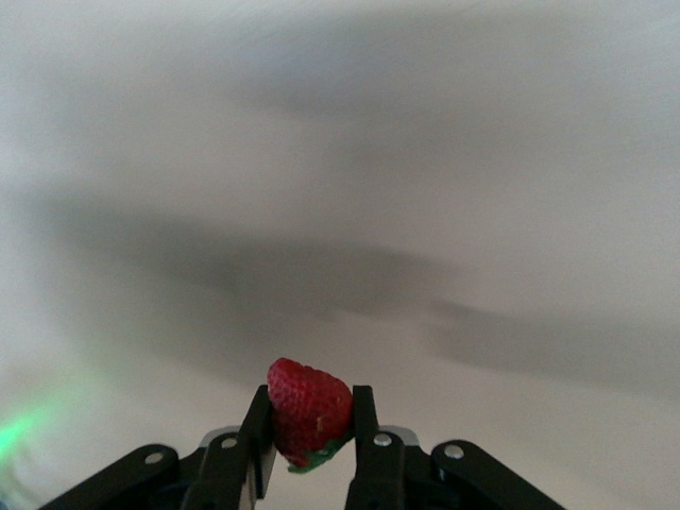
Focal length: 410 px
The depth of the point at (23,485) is 60 centimetres.
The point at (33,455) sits 53 centimetres from the camera.
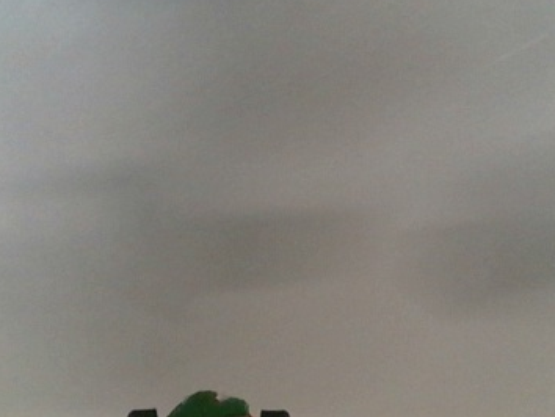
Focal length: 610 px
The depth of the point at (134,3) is 22 centimetres.
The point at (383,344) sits 26 centimetres from the camera.
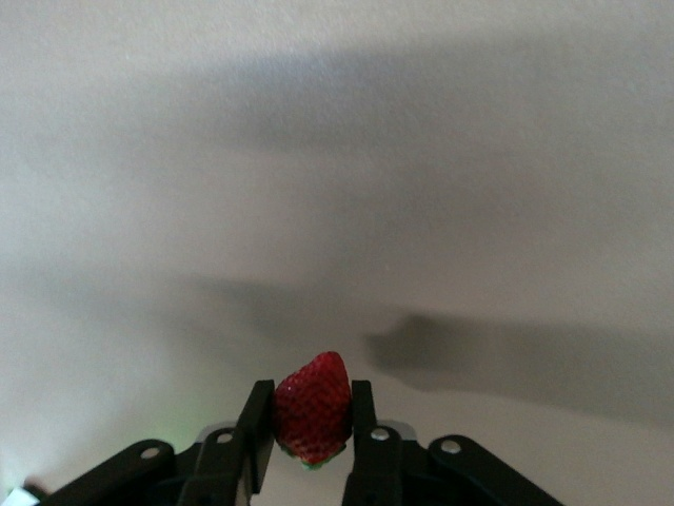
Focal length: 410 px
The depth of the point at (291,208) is 18 centimetres.
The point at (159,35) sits 17 centimetres from the camera.
